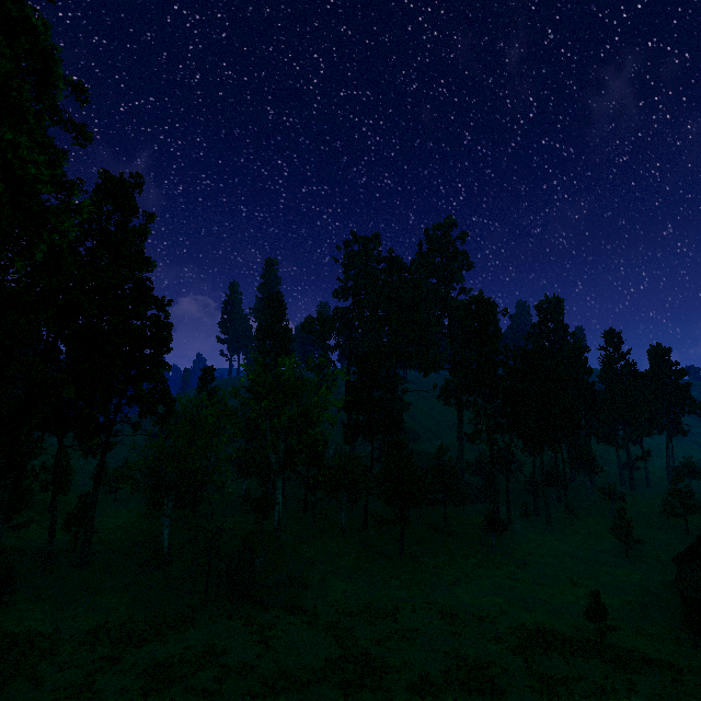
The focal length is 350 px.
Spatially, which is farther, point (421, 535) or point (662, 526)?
point (662, 526)

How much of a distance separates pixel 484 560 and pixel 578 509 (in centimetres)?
3180

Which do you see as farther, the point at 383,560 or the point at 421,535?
the point at 421,535

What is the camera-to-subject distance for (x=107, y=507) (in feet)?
190

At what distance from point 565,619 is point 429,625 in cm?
1231

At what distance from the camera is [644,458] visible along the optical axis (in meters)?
69.4

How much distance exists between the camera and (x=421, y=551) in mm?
43531

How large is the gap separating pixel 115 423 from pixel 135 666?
85.2 ft

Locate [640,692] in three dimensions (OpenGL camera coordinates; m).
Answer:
(18.18, -21.48, -22.00)

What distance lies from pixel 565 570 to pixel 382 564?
2137cm

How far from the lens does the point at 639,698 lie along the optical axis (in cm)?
2148

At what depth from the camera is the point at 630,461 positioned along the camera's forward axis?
70812 mm

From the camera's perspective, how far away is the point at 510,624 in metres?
29.6

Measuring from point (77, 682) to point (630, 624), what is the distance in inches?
1629

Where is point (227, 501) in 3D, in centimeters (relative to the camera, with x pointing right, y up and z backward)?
(-2194, -2682, -6241)

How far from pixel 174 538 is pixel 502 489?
63.8m

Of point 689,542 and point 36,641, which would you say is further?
point 689,542

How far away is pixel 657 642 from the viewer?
27500 mm

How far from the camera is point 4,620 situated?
1027 inches

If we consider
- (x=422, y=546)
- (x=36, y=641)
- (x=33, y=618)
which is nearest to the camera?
(x=36, y=641)

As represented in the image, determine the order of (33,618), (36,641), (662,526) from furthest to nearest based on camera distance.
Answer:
(662,526), (33,618), (36,641)

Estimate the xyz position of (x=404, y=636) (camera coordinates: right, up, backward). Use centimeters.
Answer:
(427, -2256, -2761)

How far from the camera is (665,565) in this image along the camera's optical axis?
43.2 m
